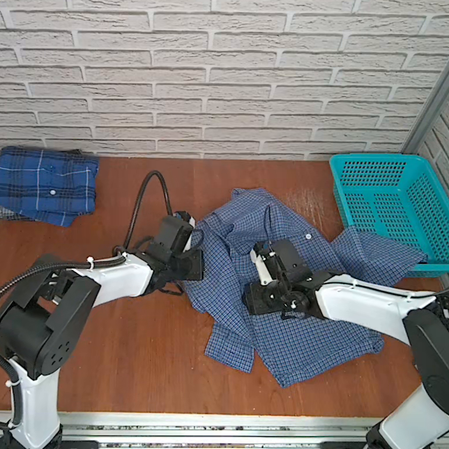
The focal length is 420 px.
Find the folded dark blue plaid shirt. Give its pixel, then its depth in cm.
(22, 183), 105.3 cm
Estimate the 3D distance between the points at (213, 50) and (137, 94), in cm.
22.7
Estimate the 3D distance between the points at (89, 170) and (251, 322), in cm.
55.1
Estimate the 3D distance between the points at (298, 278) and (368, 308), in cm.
14.7
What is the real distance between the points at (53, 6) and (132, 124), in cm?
35.6
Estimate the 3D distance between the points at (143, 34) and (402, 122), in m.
0.752
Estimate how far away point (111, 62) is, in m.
1.036
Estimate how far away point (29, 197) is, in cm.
103.9
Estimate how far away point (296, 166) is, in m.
1.254
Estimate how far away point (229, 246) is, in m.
0.974
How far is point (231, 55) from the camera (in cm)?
102.4
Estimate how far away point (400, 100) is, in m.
1.131
